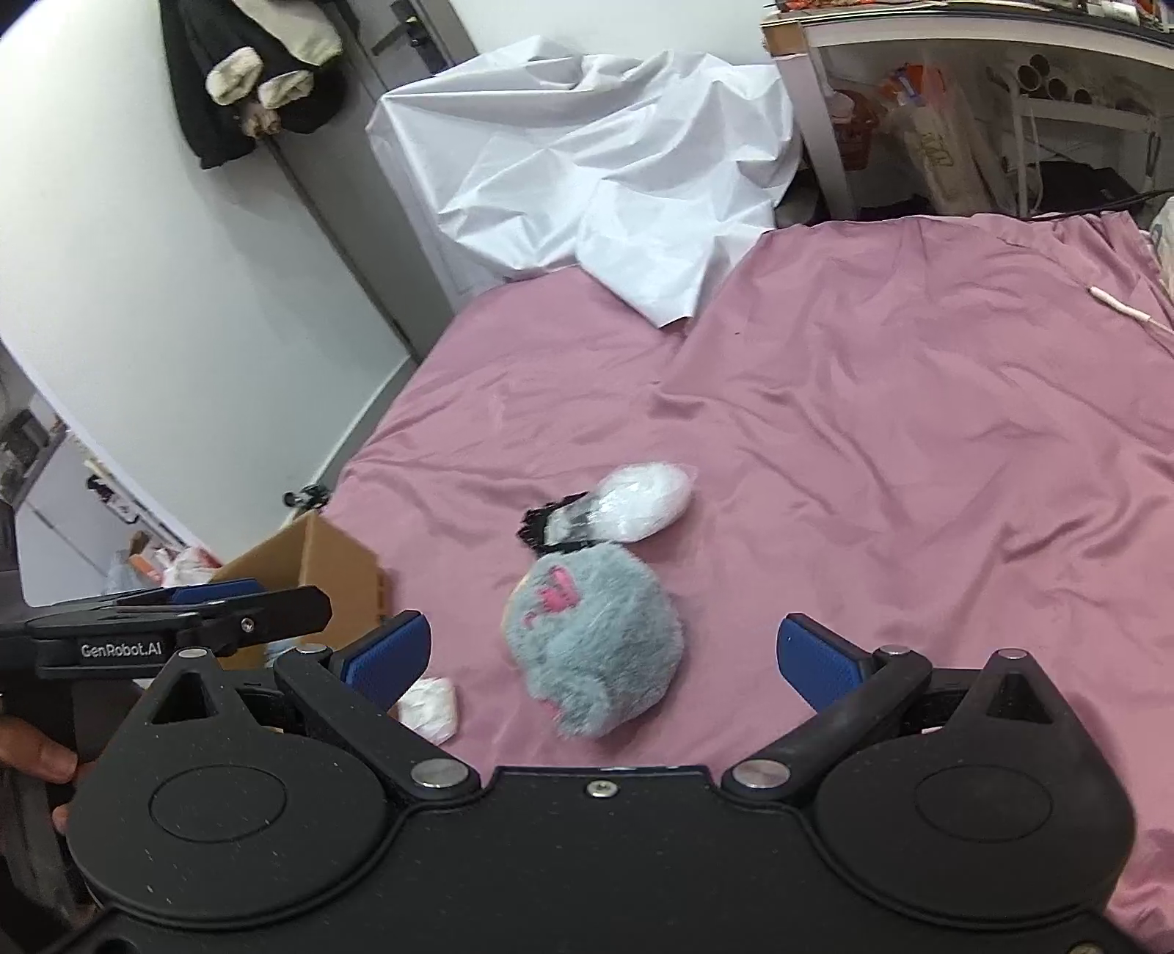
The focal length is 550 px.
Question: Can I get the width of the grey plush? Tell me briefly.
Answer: 8.0 cm

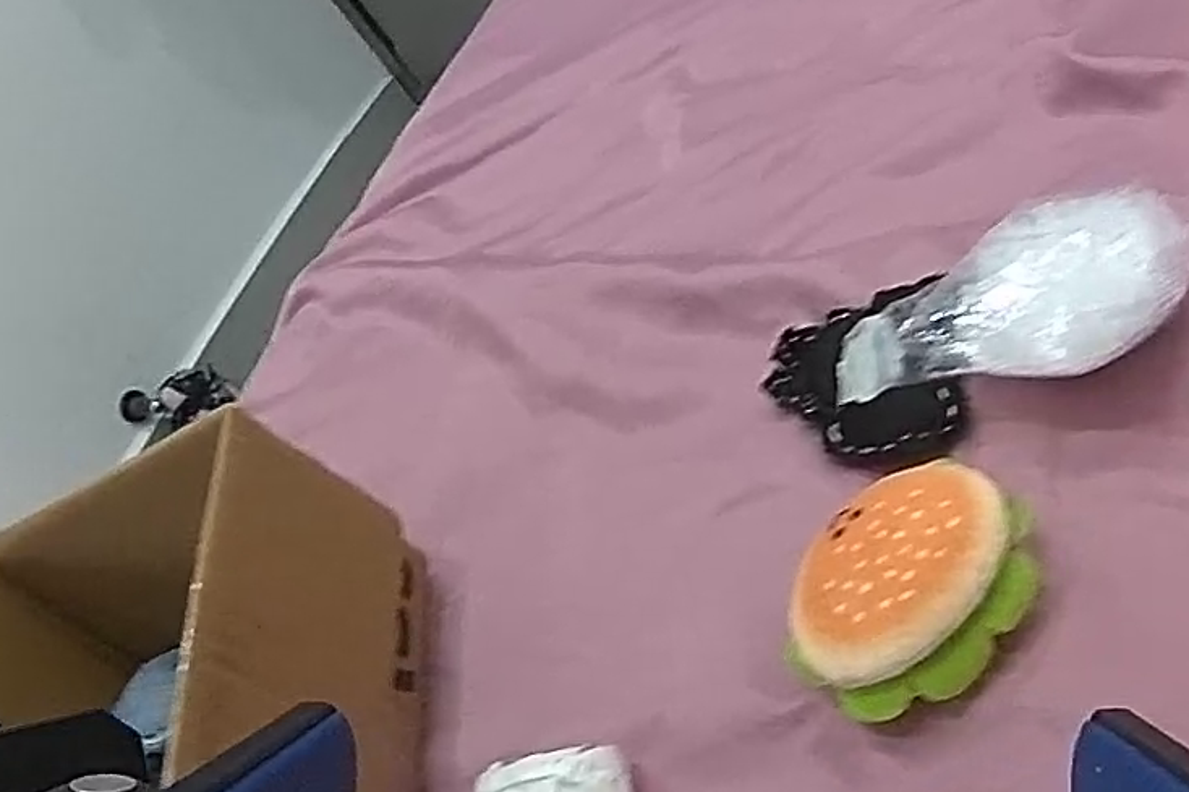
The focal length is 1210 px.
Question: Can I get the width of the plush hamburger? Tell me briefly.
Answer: 6.0 cm

